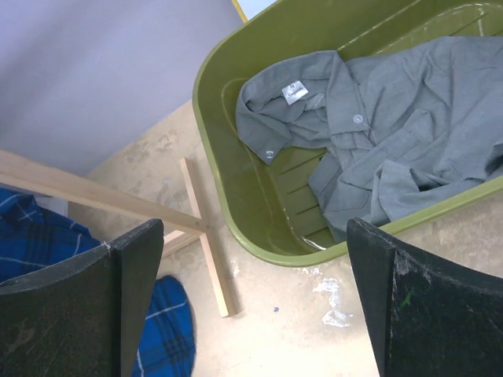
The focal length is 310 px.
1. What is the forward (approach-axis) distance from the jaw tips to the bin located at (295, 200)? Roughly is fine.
approximately 7 in
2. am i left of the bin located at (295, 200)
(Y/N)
Y
